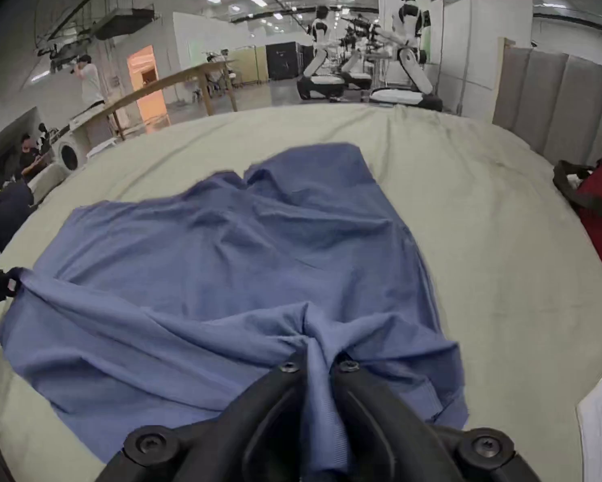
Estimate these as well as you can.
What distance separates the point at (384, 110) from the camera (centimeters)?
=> ~60.8 cm.
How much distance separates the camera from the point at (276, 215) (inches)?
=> ~7.7 in.
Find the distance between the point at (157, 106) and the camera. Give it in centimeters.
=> ~535.8 cm.
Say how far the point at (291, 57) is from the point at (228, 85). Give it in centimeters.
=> ~604.0 cm.
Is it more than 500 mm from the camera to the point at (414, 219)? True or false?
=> False.
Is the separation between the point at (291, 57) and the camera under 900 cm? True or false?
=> True.
